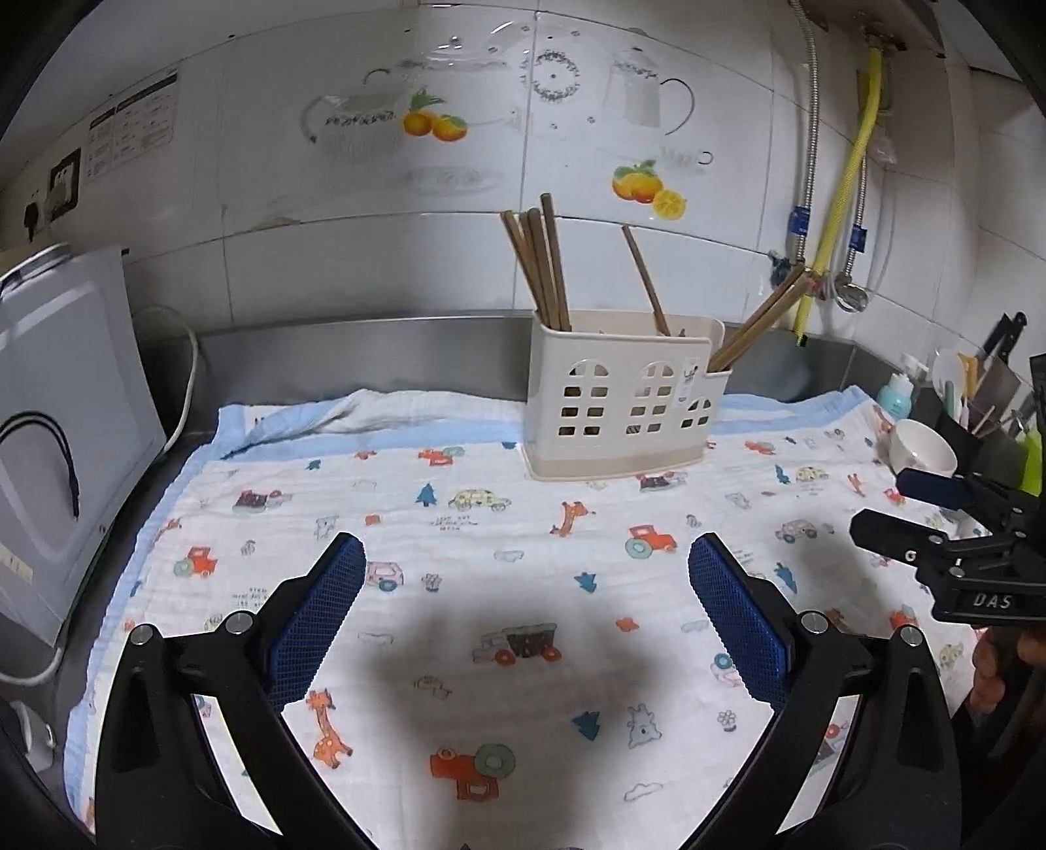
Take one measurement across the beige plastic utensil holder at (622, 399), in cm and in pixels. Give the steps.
Actual span ≈ 15.6 cm
Edge pixels: (625, 475), (630, 312)
Apparent span = √((630 - 625)² + (475 - 312)²) = 163 px
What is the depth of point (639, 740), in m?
0.17
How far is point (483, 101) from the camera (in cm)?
30.7
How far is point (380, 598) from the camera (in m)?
0.24
